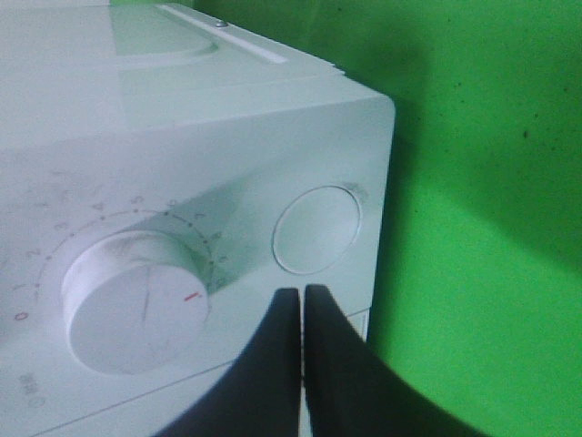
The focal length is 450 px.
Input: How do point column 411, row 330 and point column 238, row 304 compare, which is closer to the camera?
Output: Point column 238, row 304
